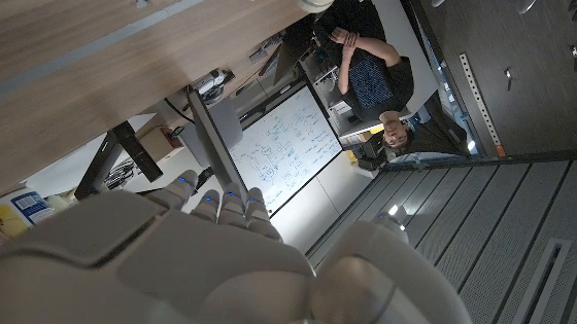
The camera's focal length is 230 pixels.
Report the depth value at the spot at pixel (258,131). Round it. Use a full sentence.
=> From the lens, the spot at pixel (258,131) is about 2.0 m away.
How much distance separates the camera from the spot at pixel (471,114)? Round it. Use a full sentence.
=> The spot at pixel (471,114) is at a depth of 1.9 m.
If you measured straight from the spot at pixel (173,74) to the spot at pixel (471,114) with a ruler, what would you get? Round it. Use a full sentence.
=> From the spot at pixel (173,74) to the spot at pixel (471,114) it is 2.2 m.
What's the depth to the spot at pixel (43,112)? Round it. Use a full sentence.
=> The spot at pixel (43,112) lies at roughly 0.3 m from the camera.
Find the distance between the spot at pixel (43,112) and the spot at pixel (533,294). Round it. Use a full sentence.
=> The estimated distance from the spot at pixel (533,294) to the spot at pixel (43,112) is 1.8 m.
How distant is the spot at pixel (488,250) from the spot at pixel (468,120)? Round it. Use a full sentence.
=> Between the spot at pixel (468,120) and the spot at pixel (488,250), the distance is 1.0 m.
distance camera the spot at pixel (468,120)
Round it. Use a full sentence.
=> In this image, the depth of the spot at pixel (468,120) is roughly 1.9 m.
